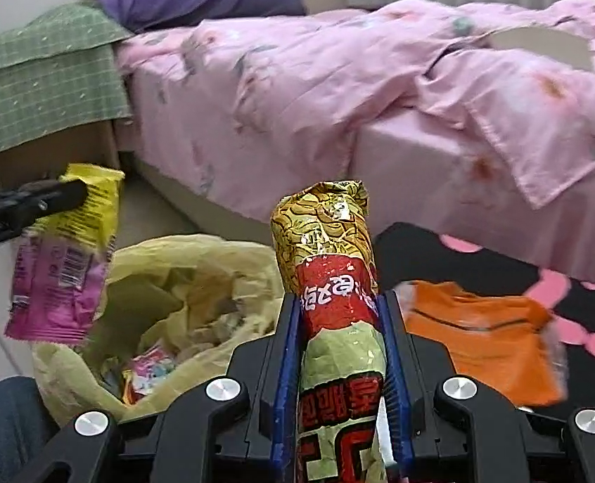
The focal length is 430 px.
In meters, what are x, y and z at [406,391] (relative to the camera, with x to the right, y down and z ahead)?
(0.021, 0.030, 0.081)

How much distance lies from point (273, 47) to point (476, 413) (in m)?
0.775

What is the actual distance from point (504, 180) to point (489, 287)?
169 mm

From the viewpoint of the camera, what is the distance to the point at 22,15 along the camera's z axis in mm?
1493

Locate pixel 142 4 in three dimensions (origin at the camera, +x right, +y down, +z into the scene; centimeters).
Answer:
(-73.5, -105.3, 168.2)

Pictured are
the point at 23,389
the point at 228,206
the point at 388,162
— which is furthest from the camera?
the point at 228,206

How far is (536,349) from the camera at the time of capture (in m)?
0.289

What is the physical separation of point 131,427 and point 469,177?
1.803 ft

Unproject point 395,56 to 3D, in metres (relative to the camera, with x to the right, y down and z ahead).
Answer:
(0.158, -0.301, 0.651)

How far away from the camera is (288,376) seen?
0.290 ft

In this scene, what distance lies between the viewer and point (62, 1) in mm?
1583

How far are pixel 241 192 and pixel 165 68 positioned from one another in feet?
1.986

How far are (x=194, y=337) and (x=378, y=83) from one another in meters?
0.473

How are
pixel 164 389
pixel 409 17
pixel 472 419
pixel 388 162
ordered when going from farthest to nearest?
pixel 409 17 → pixel 388 162 → pixel 164 389 → pixel 472 419

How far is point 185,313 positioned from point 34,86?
4.827 ft

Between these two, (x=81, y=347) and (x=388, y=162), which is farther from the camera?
(x=388, y=162)

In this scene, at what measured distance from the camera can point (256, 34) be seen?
0.849 meters

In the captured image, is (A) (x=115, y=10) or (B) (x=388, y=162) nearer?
(B) (x=388, y=162)

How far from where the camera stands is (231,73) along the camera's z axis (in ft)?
2.617

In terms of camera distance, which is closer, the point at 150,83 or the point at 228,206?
the point at 228,206

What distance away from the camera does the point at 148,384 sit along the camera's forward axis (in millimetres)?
396

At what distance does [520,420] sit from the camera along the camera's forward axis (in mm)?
69

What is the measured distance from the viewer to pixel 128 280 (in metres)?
0.461
